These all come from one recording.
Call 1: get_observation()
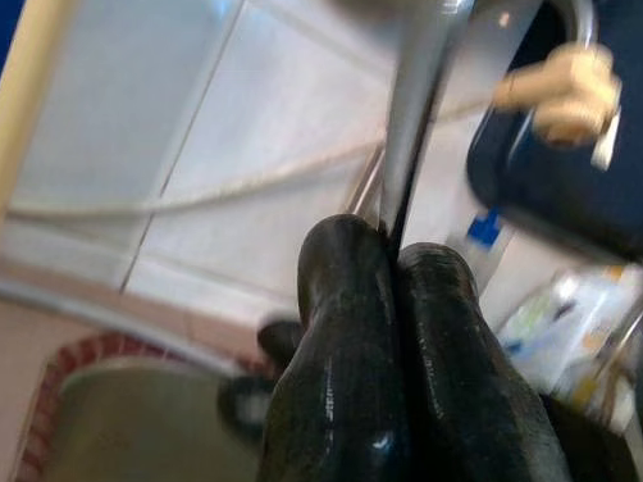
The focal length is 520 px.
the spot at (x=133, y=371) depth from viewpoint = 15.4 inches
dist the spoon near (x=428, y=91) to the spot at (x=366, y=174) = 16.2 inches
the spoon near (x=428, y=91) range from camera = 3.1 inches
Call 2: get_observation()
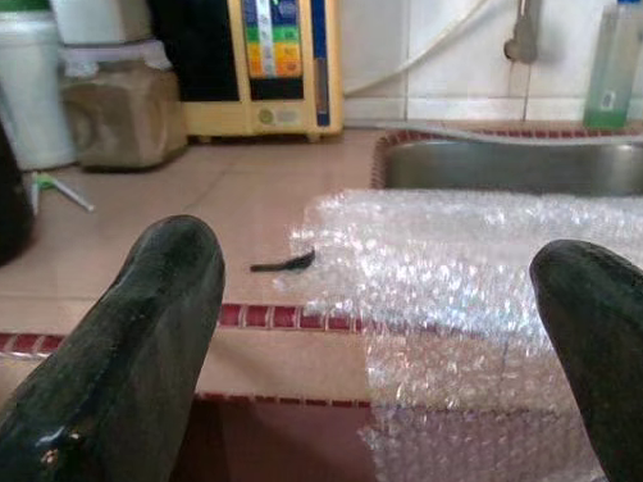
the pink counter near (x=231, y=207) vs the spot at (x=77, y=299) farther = The pink counter near (x=231, y=207)
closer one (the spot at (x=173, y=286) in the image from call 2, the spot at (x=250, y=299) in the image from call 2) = The spot at (x=173, y=286) in the image from call 2
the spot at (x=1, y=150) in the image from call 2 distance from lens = 17.9 inches
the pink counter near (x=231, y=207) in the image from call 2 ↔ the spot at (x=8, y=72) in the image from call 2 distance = 12.7 inches
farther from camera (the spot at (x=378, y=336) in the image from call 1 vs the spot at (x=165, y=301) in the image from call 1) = The spot at (x=165, y=301) in the image from call 1
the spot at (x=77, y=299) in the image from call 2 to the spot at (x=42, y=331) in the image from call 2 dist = 1.5 inches
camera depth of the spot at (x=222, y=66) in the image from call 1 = 17.1 inches
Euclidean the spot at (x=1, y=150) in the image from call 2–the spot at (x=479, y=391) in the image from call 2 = 17.1 inches
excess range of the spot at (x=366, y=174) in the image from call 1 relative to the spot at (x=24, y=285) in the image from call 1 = 3.4 inches
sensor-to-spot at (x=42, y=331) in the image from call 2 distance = 14.5 inches
